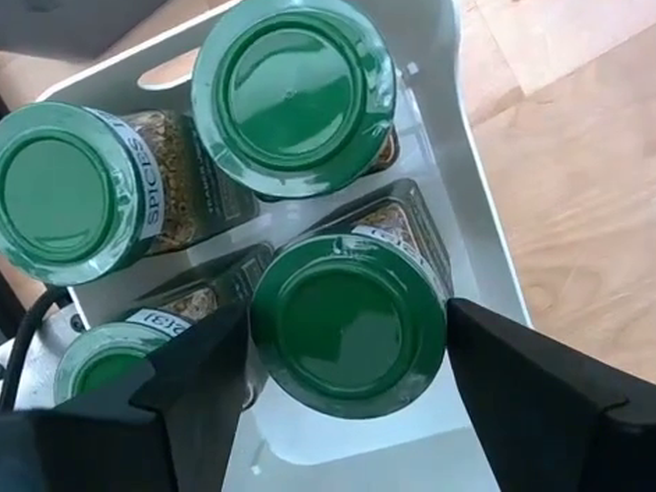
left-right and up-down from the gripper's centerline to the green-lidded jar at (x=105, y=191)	left: 55 mm, then up: 32 mm
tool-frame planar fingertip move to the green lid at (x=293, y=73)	left: 12 mm, then up: 57 mm
